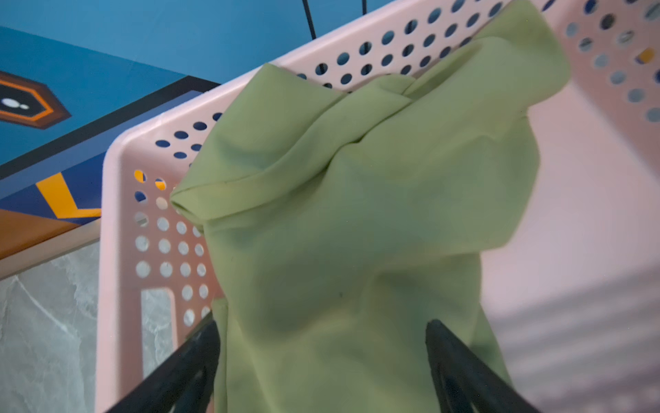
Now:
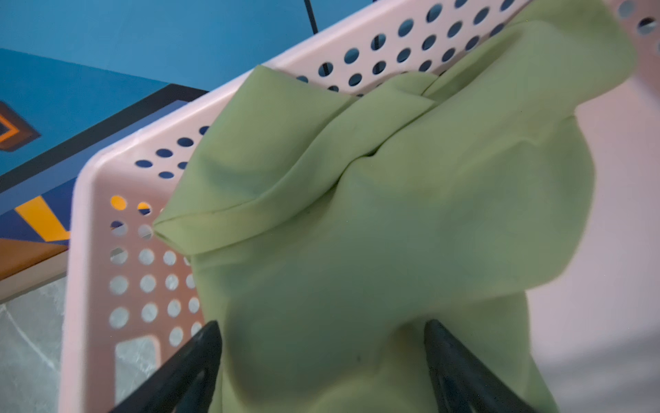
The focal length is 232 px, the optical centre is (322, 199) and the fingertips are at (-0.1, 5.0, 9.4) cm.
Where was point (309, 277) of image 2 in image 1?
[303, 237]
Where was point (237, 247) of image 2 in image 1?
[244, 215]
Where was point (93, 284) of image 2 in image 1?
[122, 239]
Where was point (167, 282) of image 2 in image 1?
[180, 247]
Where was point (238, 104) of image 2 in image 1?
[248, 95]
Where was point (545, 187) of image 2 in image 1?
[497, 171]
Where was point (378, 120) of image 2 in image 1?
[364, 113]
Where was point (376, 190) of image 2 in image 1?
[361, 170]
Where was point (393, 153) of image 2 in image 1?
[375, 141]
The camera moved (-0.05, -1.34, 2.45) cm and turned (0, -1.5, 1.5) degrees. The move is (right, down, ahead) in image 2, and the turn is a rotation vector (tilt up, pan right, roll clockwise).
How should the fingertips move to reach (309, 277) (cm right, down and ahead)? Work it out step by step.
Match in image 1: (303, 237)
Lens distortion: small
With the camera's turn undone = (303, 237) rotated by (0, 1.5, -1.5) degrees = (310, 237)
Shift in y = 237 - 277 = -40 px
Pixels from centre = 237 - 199 = 38 px
Depth = (focal length * move down - pixels from centre * move ahead) / shift = (232 * (-1.34) - 38 * 2.45) / (-40) = (-310.88 - 93.1) / (-40) = -403.98 / (-40) = 10.1 cm
Right of the camera ≈ -0.6 cm
Down from the camera ≈ 3.2 cm
Offset = (right, down, depth) - fingertips = (-0.6, 3.2, 10.1) - (-0.1, 5.0, 9.4) = (-0.5, -1.8, 0.7) cm
Would the fingertips close on that exact spot? maybe
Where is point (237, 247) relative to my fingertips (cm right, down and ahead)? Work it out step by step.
Match in image 1: (244, 215)
Lens distortion: small
With the camera's turn undone = (244, 215) rotated by (0, 1.5, -1.5) degrees = (251, 217)
Shift in y = 217 - 247 = -30 px
Pixels from centre = 217 - 199 = 18 px
Depth = (focal length * move down - pixels from centre * move ahead) / shift = (232 * (-1.34) - 18 * 2.45) / (-30) = (-310.88 - 44.1) / (-30) = -354.98 / (-30) = 11.8 cm
Right of the camera = (x - centre x) * depth / focal length = (237 - 322) * 11.8 / 232 = -4.3 cm
Down from the camera = (y - centre y) * depth / focal length = (247 - 199) * 11.8 / 232 = 2.4 cm
Offset = (right, down, depth) - fingertips = (-4.3, 2.4, 11.8) - (-0.1, 5.0, 9.4) = (-4.2, -2.6, 2.4) cm
Would the fingertips close on that exact spot? no
